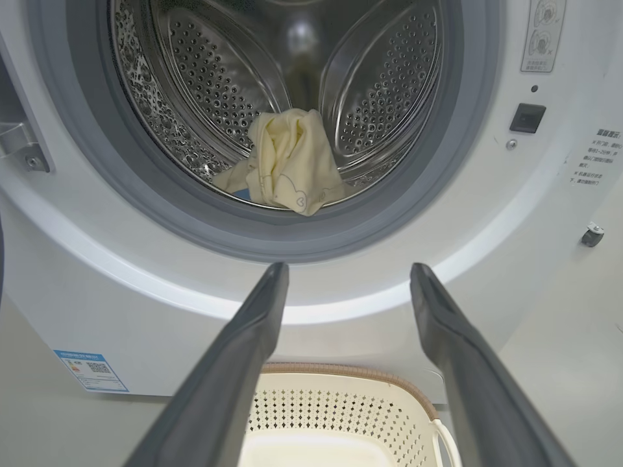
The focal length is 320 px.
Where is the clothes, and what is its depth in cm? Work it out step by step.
Position in the image: (287, 163)
Edges: (274, 206), (299, 109)
Size in pixels = √((299 − 274)² + (206 − 109)²) = 100 px
Real size ≈ 12.1 cm
Distance from the camera = focal length × real size ÷ size in pixels = 320 × 12.1 ÷ 100 = 38.7 cm
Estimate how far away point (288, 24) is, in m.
0.511
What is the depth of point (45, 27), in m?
0.201
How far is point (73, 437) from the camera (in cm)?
42.8
